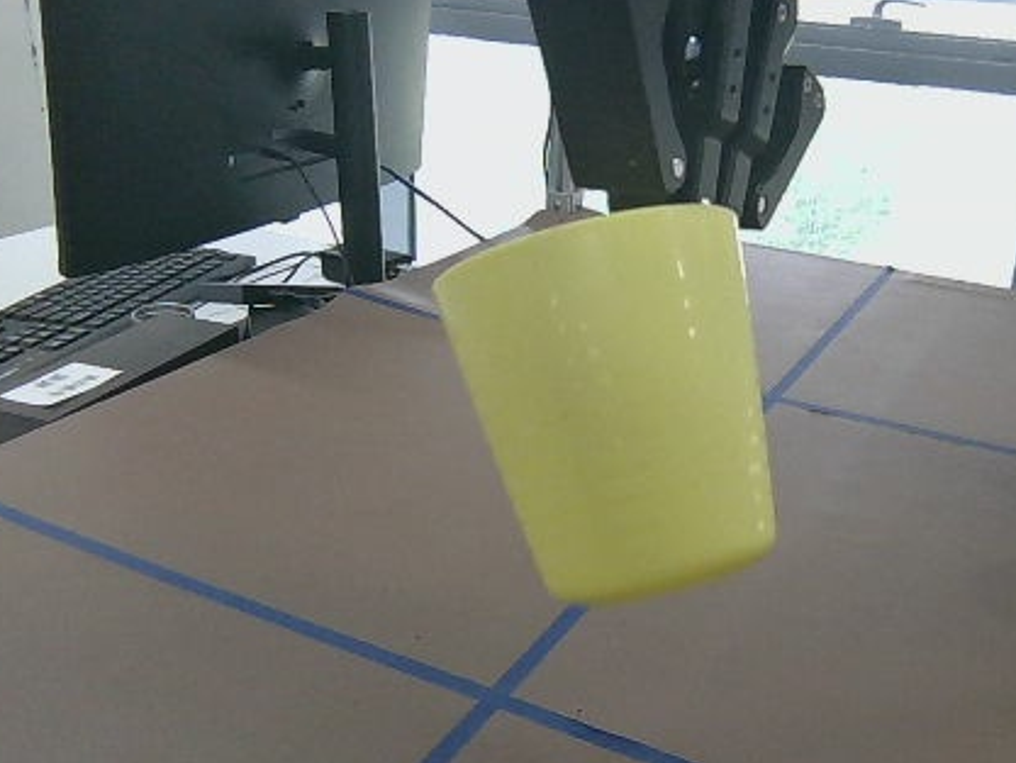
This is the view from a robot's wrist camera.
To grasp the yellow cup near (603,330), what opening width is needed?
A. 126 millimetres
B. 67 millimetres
B. 67 millimetres
